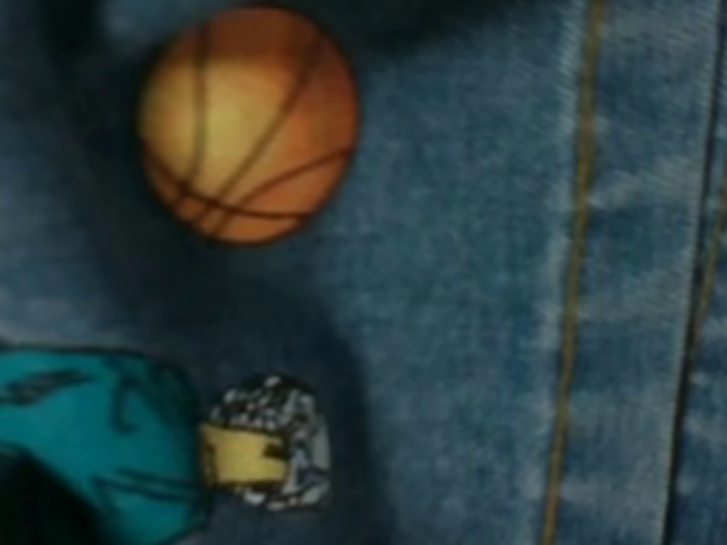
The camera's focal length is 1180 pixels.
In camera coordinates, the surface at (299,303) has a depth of 14.5 cm.
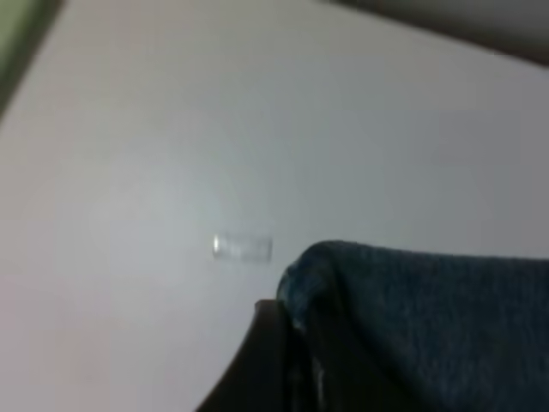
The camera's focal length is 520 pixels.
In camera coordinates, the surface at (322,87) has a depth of 26.8 cm.
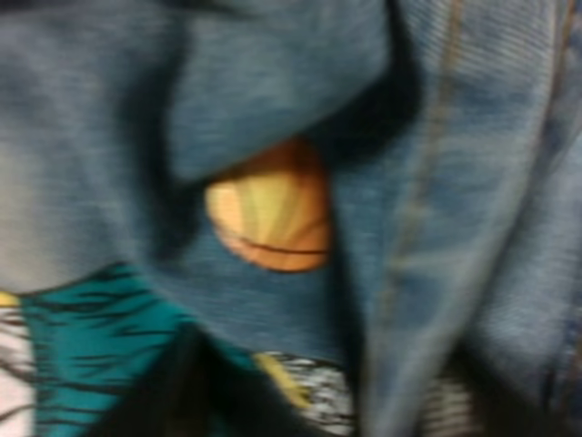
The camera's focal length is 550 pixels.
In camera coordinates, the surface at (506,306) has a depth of 11.2 cm.
